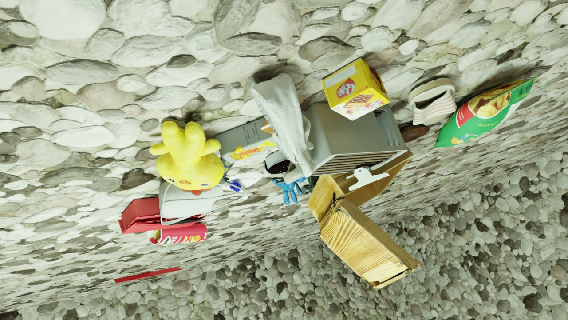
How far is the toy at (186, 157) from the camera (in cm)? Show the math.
Opposite edges: (149, 149), (219, 149)
Physical span across the line of sight ≈ 13.7 cm
Span in the image = 219 - 149 = 70 px
Focal length ≈ 410 px
Depth = focal length * physical span / span in the image = 410 * 13.7 / 70 = 80.2 cm
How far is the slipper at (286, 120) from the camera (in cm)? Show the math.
Opposite edges: (269, 79), (311, 175)
Physical span across the line of sight ≈ 19.0 cm
Span in the image = sqrt((311 - 269)^2 + (175 - 79)^2) = 105 px
Depth = focal length * physical span / span in the image = 410 * 19.0 / 105 = 74.2 cm
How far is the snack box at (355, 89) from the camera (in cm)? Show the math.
Opposite edges: (328, 103), (380, 77)
Physical span across the line of sight ≈ 10.7 cm
Span in the image = sqrt((380 - 328)^2 + (103 - 77)^2) = 58 px
Depth = focal length * physical span / span in the image = 410 * 10.7 / 58 = 75.6 cm
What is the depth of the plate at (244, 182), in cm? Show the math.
Opposite edges: (221, 186), (263, 176)
Physical span across the line of sight ≈ 12.2 cm
Span in the image = sqrt((263 - 221)^2 + (186 - 176)^2) = 43 px
Depth = focal length * physical span / span in the image = 410 * 12.2 / 43 = 116.3 cm
